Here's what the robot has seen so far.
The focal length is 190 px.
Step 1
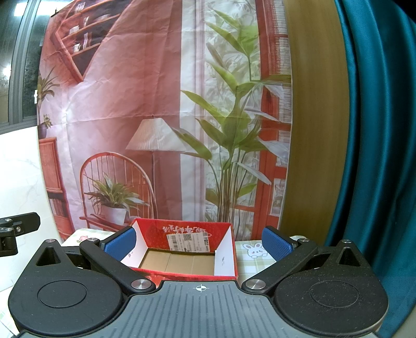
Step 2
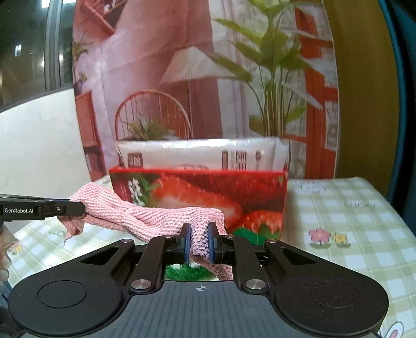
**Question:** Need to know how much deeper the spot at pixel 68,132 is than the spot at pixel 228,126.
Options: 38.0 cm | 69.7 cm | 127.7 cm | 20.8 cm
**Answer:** 38.0 cm

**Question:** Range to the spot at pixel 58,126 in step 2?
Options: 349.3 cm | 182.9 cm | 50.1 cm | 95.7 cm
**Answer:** 95.7 cm

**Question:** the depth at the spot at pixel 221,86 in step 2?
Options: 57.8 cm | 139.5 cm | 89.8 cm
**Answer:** 57.8 cm

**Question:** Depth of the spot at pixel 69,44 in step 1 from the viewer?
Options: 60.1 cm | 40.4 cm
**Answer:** 60.1 cm

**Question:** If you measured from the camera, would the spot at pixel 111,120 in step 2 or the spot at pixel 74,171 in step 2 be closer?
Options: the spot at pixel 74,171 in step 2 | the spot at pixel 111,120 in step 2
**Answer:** the spot at pixel 111,120 in step 2

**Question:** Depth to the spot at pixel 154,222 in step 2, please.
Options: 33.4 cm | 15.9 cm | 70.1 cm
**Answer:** 15.9 cm

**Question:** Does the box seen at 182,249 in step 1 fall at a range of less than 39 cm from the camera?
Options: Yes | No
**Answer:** No

